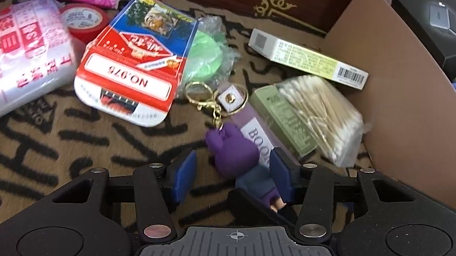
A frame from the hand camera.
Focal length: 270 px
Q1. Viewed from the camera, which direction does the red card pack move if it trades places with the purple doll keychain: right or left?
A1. right

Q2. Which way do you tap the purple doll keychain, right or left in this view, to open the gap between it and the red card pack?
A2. right

